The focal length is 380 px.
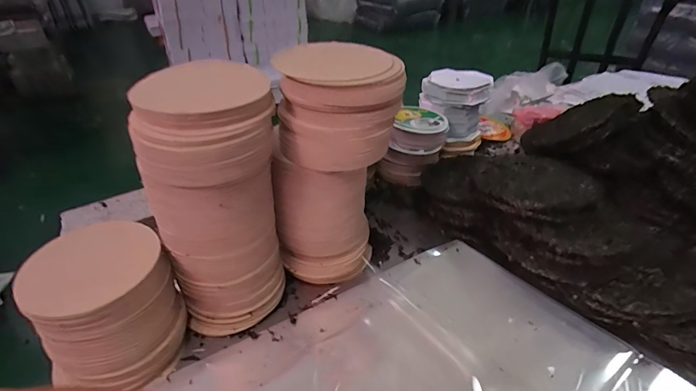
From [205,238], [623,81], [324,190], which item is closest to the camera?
[205,238]

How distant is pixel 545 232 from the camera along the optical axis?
1.927 ft

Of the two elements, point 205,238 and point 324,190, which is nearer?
point 205,238

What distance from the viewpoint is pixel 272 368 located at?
0.515 metres

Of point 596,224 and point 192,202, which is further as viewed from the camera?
point 596,224

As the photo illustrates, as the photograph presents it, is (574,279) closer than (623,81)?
Yes

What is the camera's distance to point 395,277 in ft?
2.082

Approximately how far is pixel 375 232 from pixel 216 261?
1.112ft

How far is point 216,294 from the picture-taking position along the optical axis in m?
0.543

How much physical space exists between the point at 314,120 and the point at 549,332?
449 millimetres

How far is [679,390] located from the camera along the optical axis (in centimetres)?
48.1

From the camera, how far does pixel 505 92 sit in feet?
5.819

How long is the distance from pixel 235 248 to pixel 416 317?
27.6 centimetres

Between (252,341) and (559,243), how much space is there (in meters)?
0.470

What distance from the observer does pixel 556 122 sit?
933mm

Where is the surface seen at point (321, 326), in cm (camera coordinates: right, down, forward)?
(-3.9, 19.2, 56.2)

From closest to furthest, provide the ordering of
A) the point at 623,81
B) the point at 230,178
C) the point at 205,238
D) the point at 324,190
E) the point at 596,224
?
the point at 230,178
the point at 205,238
the point at 324,190
the point at 596,224
the point at 623,81

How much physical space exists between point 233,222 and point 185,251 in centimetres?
8.0

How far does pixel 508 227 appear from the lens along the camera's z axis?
64.2 cm

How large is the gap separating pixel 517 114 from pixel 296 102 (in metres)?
0.873

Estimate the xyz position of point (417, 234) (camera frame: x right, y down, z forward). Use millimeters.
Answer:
(137, 78, 763)

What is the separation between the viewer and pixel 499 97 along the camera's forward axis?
1.780 m

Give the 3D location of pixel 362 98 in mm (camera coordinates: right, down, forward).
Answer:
(18, -117, 465)
